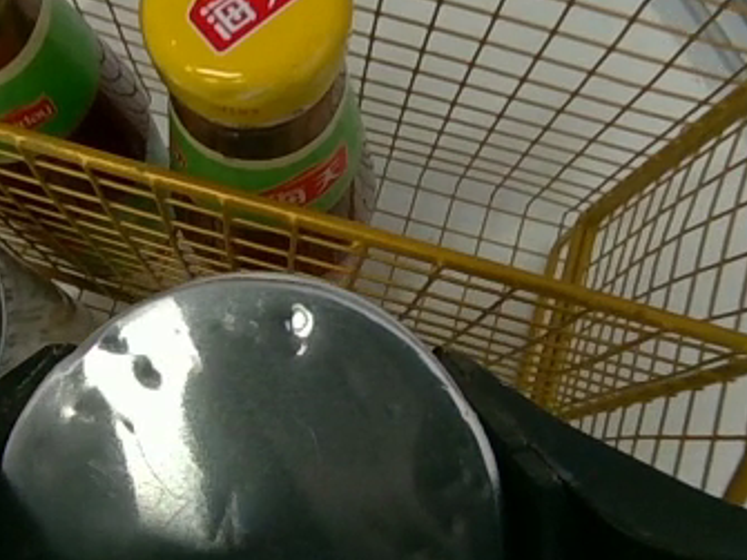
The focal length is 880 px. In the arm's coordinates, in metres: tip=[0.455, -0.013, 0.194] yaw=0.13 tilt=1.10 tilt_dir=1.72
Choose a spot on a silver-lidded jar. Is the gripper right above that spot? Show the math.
Silver-lidded jar: pixel (248, 538)
Going straight down, the gripper lands at: (251, 367)
Offset right in the image ≈ 0.003 m
Offset up in the image ≈ -0.024 m
Image right, in the arm's axes = (cos(yaw), sin(yaw)) = (cos(0.13), sin(0.13)) = (0.992, 0.130)
Image up, in the arm's axes = (-sin(yaw), cos(yaw)) = (-0.130, 0.992)
Move = offset right × image right + offset up × image up = 0.003 × (0.992, 0.130) + (-0.024) × (-0.130, 0.992) = (0.006, -0.023) m
Goal = tip + move = (0.455, -0.013) + (0.006, -0.023) = (0.461, -0.036) m
Length of the move = √(0.006² + (-0.023)²) = 0.024 m
Lined up (within 0.02 m)? 0.024 ≥ 0.02, so no
